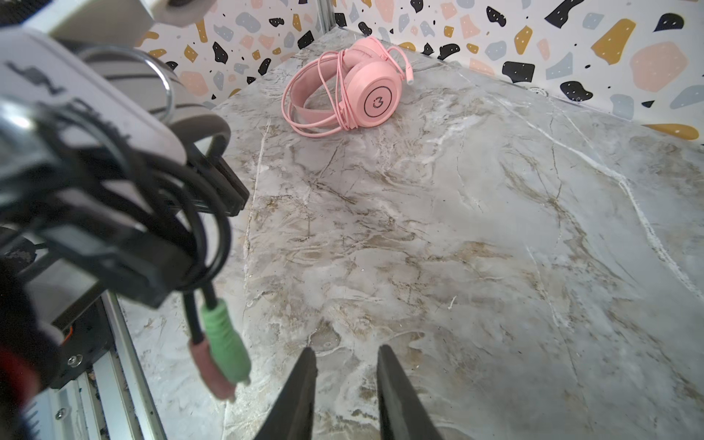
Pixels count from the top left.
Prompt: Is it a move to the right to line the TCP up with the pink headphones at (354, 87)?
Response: Yes

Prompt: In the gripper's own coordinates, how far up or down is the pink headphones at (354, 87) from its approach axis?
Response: The gripper should go 8.4 centimeters up.

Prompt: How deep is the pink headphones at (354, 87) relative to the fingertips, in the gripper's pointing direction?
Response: 37.0 centimeters or so.

